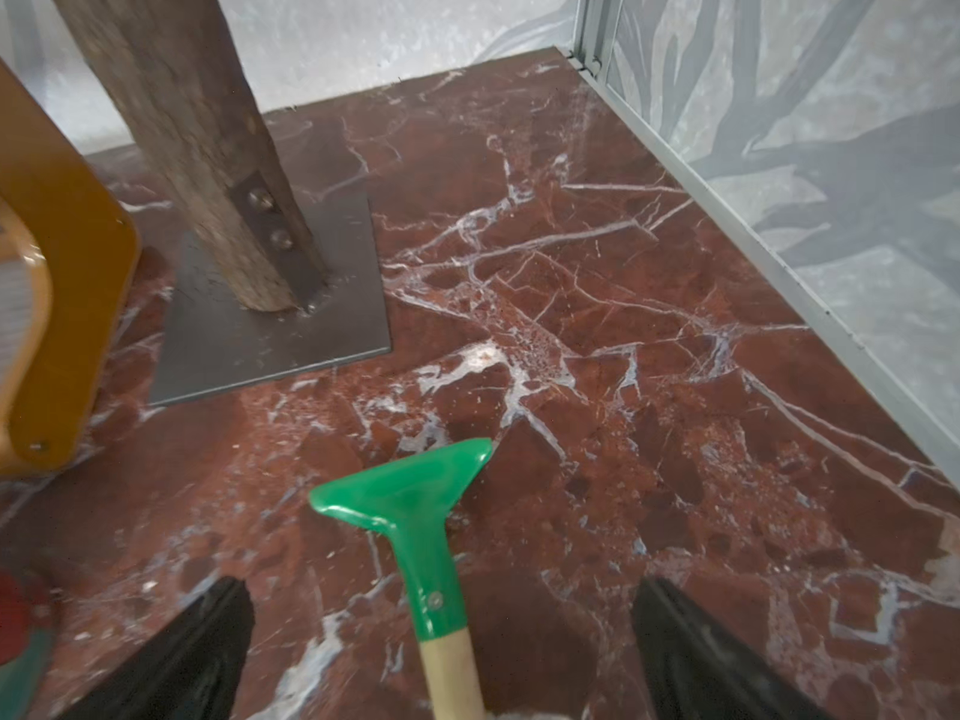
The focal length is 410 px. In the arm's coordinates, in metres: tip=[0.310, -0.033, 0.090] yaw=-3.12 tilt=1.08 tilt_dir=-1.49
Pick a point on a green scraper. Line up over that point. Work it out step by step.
Green scraper: at (407, 498)
Where the gripper would land: (459, 616)
Error right in the picture ≈ -0.019 m
Error up in the picture ≈ 0.035 m
Picture right, in the arm's axes = (cos(yaw), sin(yaw)) = (cos(-3.12), sin(-3.12)) = (-1.000, -0.022)
Picture up, in the arm's axes = (-sin(yaw), cos(yaw)) = (0.022, -1.000)
Move = error right × picture right + error up × picture up = -0.019 × (-1.000, -0.022) + 0.035 × (0.022, -1.000) = (0.020, -0.035) m
New position = tip + move = (0.310, -0.033) + (0.020, -0.035) = (0.330, -0.068) m
Length of the move = √(0.020² + (-0.035)²) = 0.040 m
Lined up before moving (within 0.02 m)? 0.040 ≥ 0.02, so no
